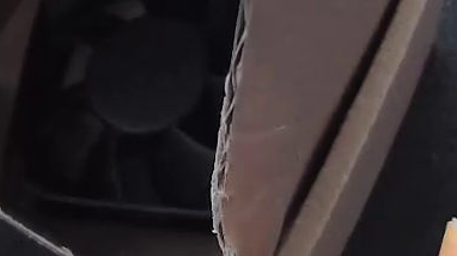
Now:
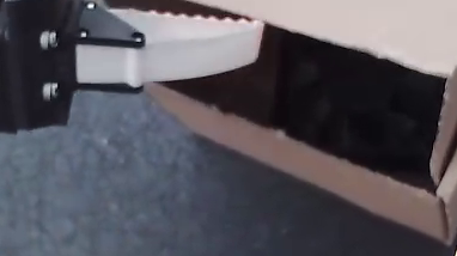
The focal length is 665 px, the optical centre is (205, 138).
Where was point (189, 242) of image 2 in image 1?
out of view
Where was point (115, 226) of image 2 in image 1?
out of view
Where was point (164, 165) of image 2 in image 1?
out of view
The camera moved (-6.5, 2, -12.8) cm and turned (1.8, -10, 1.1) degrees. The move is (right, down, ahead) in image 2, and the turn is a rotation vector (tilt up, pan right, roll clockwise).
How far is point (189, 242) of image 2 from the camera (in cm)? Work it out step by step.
Same point in image 1: out of view, so can't triangulate
Depth by eye ≈ 38.0 cm
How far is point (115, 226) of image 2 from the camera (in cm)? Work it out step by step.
Same point in image 1: out of view, so can't triangulate
Depth by eye ≈ 40.3 cm
